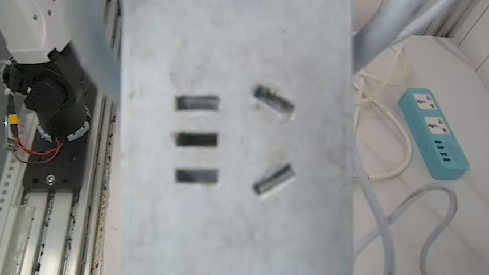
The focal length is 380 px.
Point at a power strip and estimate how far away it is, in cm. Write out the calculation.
Pixel: (430, 131)
Endpoints: (409, 88), (455, 179)
Apparent size = sqrt((455 - 409)^2 + (179 - 88)^2) = 102 px
Real size ≈ 16.2 cm
Depth = focal length * real size / apparent size = 380 * 16.2 / 102 = 60.4 cm
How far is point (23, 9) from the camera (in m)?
0.380
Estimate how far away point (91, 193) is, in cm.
50.0
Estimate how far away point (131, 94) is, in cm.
8.0
